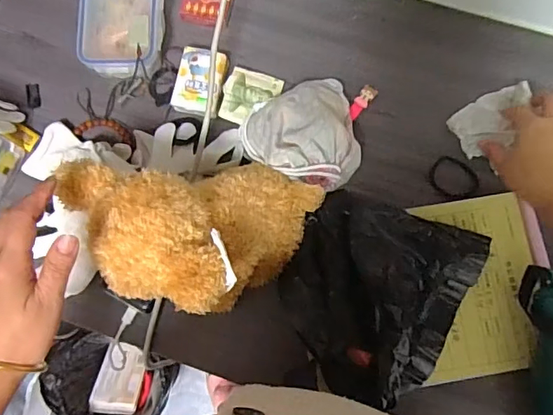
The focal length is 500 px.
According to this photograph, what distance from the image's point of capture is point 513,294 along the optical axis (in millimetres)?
550

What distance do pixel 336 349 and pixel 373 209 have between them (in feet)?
0.509

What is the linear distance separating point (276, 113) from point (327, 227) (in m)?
0.139

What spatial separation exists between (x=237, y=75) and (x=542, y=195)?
13.91 inches

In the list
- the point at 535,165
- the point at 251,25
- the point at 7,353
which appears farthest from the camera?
the point at 251,25

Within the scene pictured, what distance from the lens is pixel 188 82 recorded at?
58.9cm

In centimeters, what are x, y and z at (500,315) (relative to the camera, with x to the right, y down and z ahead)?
(24.4, 11.8, 54.5)

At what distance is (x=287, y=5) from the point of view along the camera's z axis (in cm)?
64.1

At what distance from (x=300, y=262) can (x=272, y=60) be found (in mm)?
260

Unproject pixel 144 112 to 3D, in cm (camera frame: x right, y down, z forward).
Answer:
(-16.4, -11.8, 61.4)

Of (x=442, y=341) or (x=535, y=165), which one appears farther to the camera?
(x=442, y=341)

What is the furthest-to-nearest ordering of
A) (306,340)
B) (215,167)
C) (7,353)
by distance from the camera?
(215,167) > (306,340) > (7,353)

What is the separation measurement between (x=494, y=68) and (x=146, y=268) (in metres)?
0.485

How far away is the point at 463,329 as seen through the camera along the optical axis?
0.544 m

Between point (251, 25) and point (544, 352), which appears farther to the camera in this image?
point (251, 25)

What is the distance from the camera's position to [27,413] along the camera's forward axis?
107.6 cm

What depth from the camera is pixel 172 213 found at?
395mm

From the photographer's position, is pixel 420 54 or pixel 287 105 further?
pixel 420 54

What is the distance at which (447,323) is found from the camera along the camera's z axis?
21.21 inches

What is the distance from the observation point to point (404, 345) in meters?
0.496

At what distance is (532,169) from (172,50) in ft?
1.428

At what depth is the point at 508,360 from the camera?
1.761ft

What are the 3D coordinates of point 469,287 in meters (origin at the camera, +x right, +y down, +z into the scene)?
(0.214, 0.089, 0.551)
